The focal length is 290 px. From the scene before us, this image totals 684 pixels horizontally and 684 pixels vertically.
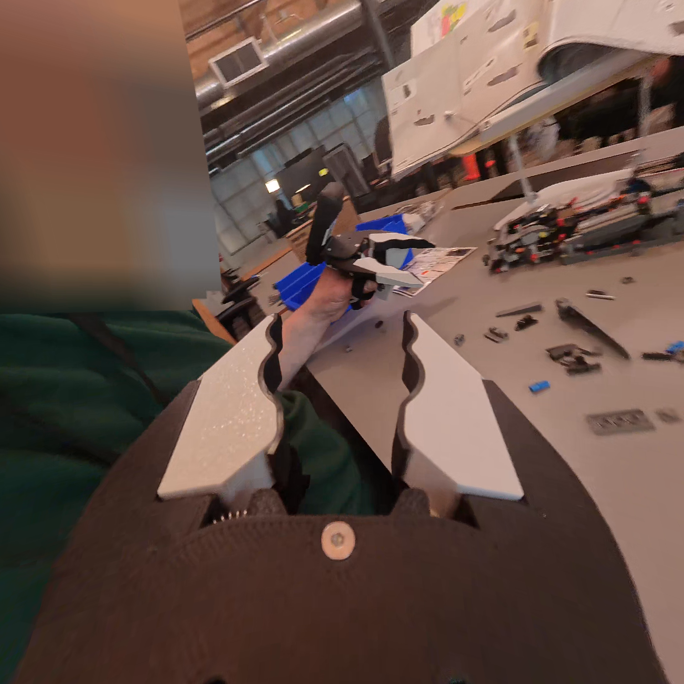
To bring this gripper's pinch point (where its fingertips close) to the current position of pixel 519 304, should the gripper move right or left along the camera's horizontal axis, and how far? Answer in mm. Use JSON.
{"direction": "right", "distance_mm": 220}

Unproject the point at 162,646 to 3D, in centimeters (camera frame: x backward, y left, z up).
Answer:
(-3.9, 2.4, -4.1)

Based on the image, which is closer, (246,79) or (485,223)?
(485,223)

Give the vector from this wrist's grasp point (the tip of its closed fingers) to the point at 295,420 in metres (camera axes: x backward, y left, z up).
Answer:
(-0.139, 0.047, -0.095)

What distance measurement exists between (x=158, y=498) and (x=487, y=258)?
48.8 centimetres

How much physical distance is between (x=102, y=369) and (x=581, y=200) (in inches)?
25.44

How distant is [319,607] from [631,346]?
0.323m

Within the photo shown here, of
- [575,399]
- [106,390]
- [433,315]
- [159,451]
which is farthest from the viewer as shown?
[433,315]

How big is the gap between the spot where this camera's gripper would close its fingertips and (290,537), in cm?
11.4

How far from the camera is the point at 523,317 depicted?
0.327 m

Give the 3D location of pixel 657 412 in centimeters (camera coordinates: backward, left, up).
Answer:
(-19.9, -21.9, -4.9)

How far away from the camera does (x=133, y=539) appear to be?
5.3 cm

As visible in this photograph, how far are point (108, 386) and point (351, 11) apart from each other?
606.5 centimetres

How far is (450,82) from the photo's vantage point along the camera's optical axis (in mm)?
485

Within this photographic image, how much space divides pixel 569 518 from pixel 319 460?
0.232m

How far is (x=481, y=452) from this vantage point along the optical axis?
0.226 feet

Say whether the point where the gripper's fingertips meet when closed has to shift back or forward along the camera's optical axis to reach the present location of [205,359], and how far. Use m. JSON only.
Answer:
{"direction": "forward", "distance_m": 0.112}

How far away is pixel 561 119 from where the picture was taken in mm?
1931

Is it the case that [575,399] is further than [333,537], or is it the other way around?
[575,399]

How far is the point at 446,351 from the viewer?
0.342 feet

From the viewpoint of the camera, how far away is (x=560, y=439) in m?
0.217

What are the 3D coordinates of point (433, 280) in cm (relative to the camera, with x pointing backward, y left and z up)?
(-52.6, -16.7, 11.3)

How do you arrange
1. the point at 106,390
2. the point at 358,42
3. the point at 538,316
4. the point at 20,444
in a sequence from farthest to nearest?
the point at 358,42, the point at 538,316, the point at 106,390, the point at 20,444

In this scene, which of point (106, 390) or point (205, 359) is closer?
point (106, 390)

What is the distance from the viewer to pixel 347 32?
424.8 centimetres

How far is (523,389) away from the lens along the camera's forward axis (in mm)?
264

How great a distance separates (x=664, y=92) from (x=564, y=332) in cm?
121.5
